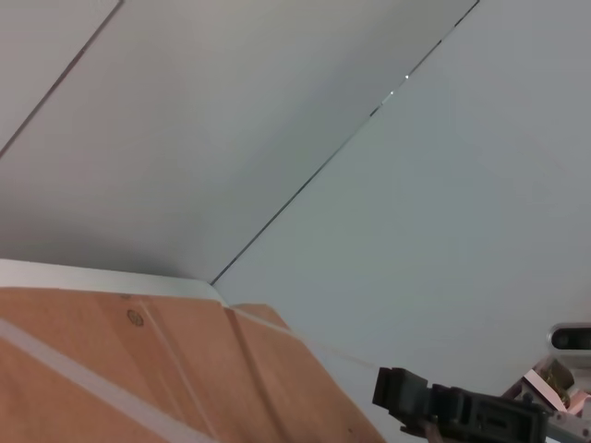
From the camera's viewpoint, the farther of point 590,244 and point 211,210 is point 211,210.
The z-distance from the camera to point 412,158 is 761 mm.
From the camera's viewpoint, the farther of point 208,255 and point 201,91 is point 208,255.
Seen from the camera, point 111,194 lies at a depth of 664 mm.
Point 93,263 lies at a distance from point 211,210 of about 166 mm.
In this image, the depth of point 93,263 is roughly 726 mm.
